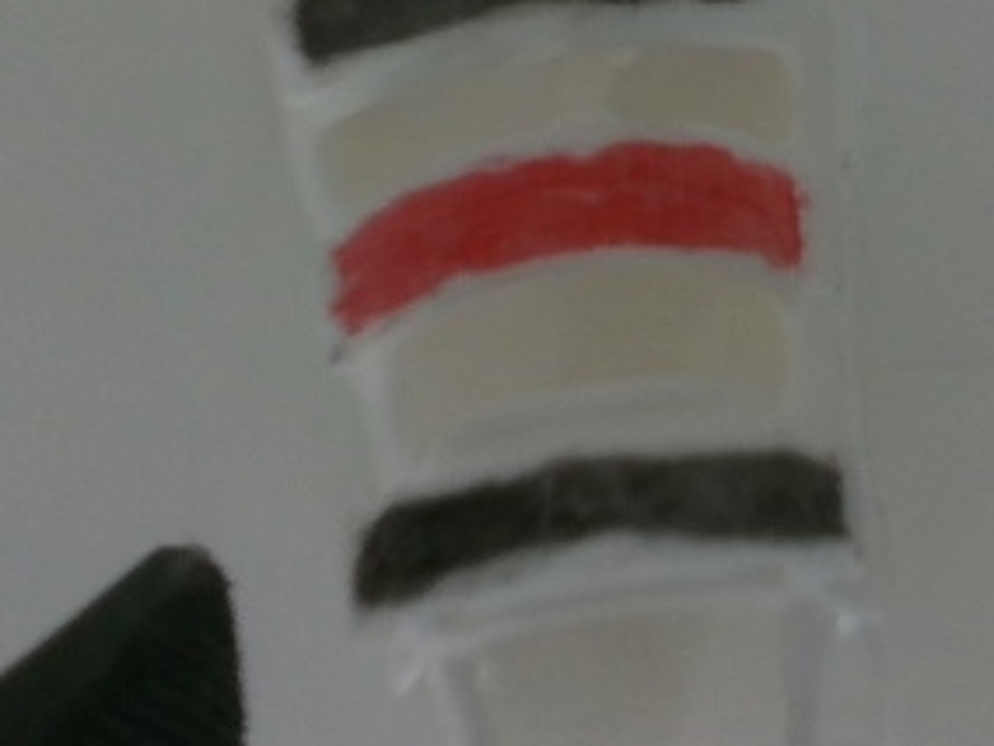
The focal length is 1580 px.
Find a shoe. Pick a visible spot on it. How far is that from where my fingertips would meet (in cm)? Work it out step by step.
Where the fingertips would meet: at (662, 684), depth: about 11.9 cm
Shoe: at (572, 285), depth: about 15.8 cm
Ahead = object depth - fingertip depth = 15.8 - 11.9 = 3.9 cm
Right of the fingertips: about -0.7 cm
Down from the fingertips: about -2.9 cm
Straight-line distance = sqrt(ahead^2 + right^2 + down^2) = sqrt(3.9^2 + (-0.7)^2 + (-2.9)^2) = 4.9 cm
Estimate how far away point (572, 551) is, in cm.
16.0
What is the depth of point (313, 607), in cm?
17.5
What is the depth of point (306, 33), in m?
0.161
